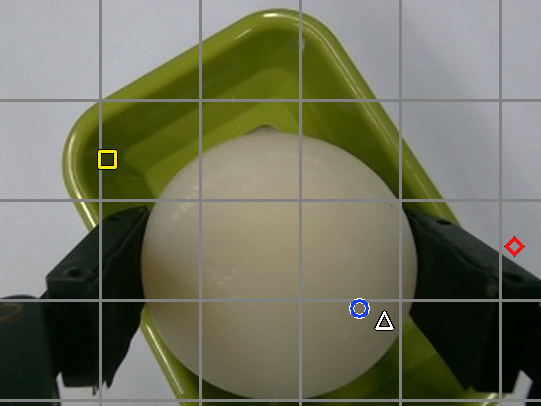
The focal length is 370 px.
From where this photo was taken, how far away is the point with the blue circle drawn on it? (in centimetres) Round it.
8 centimetres
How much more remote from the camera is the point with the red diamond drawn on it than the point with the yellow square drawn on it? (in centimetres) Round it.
3 centimetres
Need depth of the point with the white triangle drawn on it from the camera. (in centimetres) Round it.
8 centimetres
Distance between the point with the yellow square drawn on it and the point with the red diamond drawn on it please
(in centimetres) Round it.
15 centimetres
